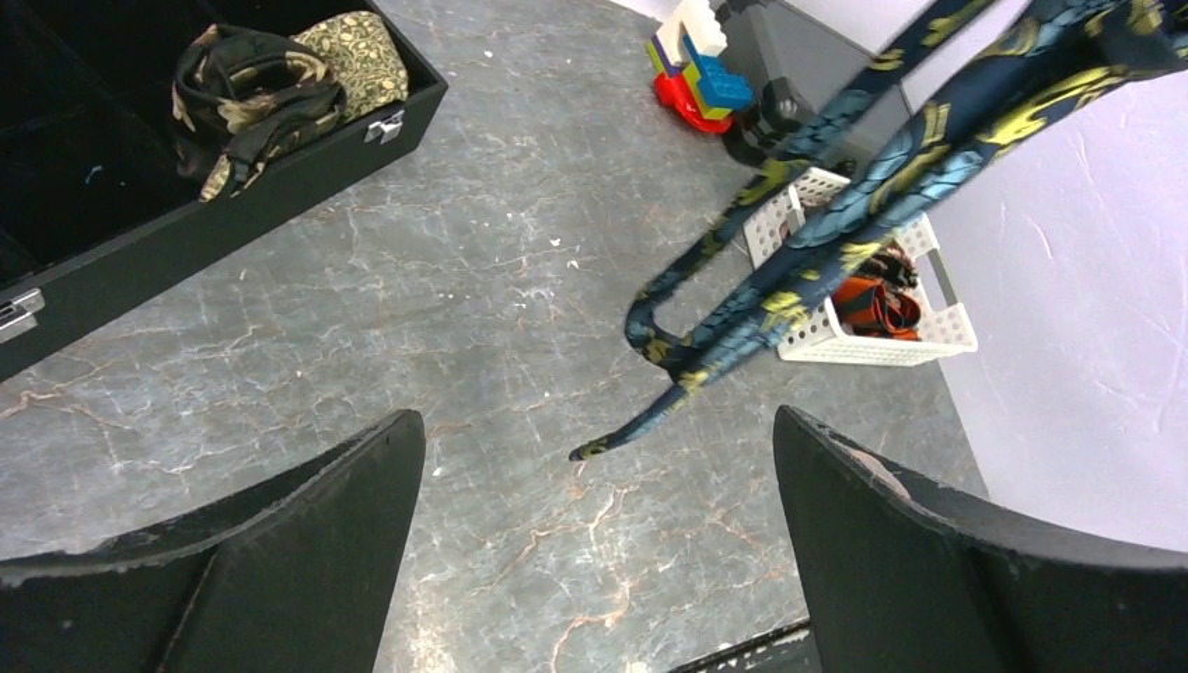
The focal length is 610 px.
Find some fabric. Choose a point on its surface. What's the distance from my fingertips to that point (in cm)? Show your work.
Where the fingertips would meet: at (595, 414), depth ≈ 14.9 cm
Fabric: at (258, 90), depth ≈ 33.3 cm
Forward = object depth - fingertip depth = 33.3 - 14.9 = 18.4 cm
Right of the fingertips ≈ -18.9 cm
Down from the fingertips ≈ -15.6 cm
Straight-line distance = √(forward² + right² + down²) = √(18.4² + (-18.9)² + (-15.6)²) = 30.6 cm
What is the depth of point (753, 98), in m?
0.69
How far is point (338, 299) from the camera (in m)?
0.41
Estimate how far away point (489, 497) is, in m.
0.41
